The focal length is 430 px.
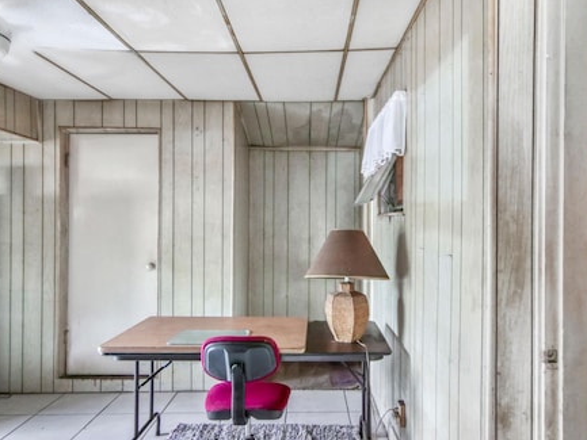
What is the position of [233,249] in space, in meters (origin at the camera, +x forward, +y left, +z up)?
(3.63, 0.49, -0.25)

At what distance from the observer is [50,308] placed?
12.0 feet

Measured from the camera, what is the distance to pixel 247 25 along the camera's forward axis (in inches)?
82.7

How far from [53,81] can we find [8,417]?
7.94 ft

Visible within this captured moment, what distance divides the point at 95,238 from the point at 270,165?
179 cm

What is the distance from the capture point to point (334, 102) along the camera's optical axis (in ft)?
11.9

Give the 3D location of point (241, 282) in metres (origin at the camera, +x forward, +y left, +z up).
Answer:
(4.03, 0.47, -0.58)

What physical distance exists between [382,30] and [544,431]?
1.85 meters

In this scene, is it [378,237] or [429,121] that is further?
[378,237]

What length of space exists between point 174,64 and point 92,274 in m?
1.97

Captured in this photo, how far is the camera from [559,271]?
3.45 feet

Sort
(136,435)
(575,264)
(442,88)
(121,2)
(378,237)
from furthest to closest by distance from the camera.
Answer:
(378,237), (136,435), (121,2), (442,88), (575,264)

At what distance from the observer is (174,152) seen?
3630 millimetres

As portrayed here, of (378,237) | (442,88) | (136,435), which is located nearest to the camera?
(442,88)

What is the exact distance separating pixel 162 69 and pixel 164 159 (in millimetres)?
953

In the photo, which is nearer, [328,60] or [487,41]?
[487,41]

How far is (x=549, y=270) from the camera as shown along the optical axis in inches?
41.7

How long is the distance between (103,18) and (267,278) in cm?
296

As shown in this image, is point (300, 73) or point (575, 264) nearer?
point (575, 264)

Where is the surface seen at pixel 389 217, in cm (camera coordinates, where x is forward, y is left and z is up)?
(280, -64, 2)

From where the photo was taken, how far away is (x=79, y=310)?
371 centimetres

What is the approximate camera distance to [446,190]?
1.57m

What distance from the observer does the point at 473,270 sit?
4.17 feet
